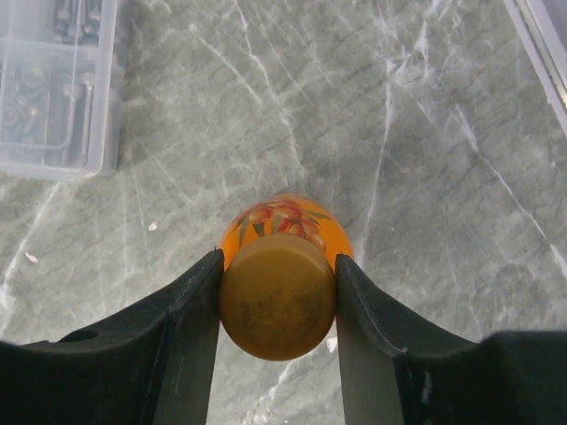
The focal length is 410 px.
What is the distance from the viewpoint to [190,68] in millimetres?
254

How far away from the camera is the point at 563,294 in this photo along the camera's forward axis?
256 millimetres

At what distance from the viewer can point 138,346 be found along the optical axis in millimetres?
71

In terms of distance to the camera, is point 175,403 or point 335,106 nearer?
point 175,403

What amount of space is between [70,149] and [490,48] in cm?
26.0

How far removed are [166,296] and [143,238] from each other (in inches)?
6.44

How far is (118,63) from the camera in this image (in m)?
0.229

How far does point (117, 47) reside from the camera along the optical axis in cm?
22.3

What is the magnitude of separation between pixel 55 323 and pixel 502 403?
277mm

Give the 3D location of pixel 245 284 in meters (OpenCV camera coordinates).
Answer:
(-0.012, 0.022, 0.125)

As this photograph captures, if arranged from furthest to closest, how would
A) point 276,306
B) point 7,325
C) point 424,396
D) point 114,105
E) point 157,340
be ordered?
point 7,325, point 114,105, point 276,306, point 157,340, point 424,396

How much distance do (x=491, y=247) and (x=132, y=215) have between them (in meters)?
0.229

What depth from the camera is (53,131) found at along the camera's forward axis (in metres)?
0.216

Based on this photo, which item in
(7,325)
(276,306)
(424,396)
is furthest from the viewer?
(7,325)

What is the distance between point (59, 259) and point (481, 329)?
0.270 metres

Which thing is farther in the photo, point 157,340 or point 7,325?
point 7,325

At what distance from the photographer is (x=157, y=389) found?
78mm

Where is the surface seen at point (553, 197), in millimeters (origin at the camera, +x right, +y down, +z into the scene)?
(176, -10, 256)

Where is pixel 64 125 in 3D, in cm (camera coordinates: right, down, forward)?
(-11.5, -4.6, 21.6)

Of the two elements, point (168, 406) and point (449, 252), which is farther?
point (449, 252)

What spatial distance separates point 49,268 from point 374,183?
209 millimetres

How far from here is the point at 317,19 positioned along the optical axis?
0.837 ft

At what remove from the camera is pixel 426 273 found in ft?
0.838
